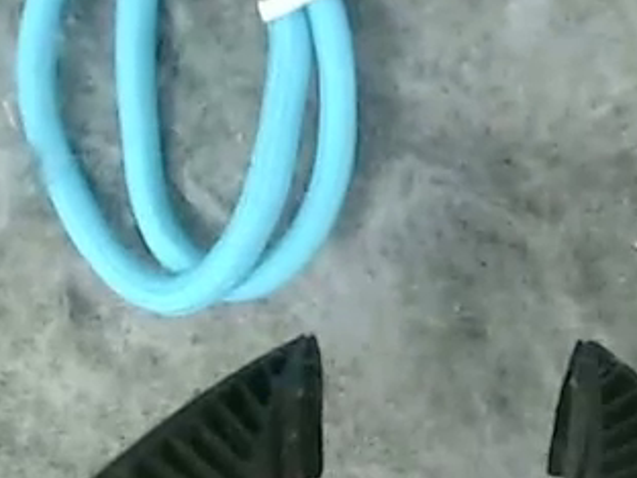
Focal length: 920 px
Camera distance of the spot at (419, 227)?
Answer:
14.3 cm
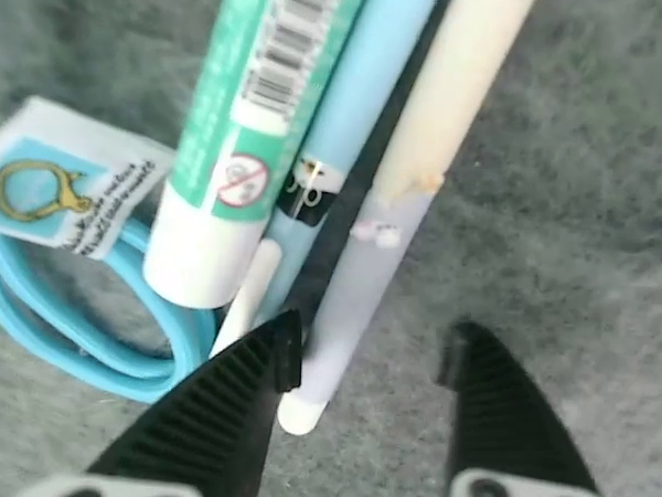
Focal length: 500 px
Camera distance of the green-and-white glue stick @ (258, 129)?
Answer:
8.7 cm
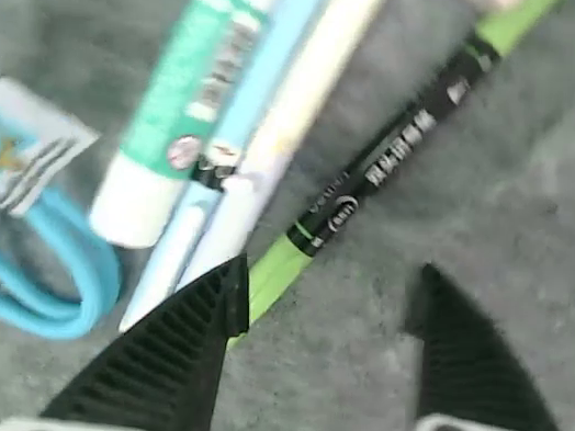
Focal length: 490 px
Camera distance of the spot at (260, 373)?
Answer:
16.6 cm
